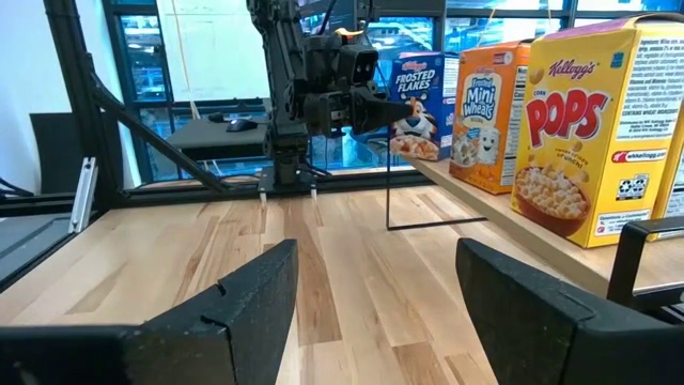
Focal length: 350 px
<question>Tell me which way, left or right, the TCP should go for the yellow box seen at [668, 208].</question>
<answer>right</answer>
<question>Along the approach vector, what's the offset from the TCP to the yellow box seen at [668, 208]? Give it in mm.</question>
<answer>79</answer>
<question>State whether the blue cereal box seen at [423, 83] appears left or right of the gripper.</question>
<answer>right</answer>
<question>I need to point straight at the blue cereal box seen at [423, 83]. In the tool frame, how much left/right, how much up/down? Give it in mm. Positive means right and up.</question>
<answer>[79, 33]</answer>
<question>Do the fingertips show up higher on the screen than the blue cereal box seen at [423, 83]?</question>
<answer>no</answer>
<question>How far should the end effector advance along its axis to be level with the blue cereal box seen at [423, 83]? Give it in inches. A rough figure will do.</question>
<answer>13</answer>
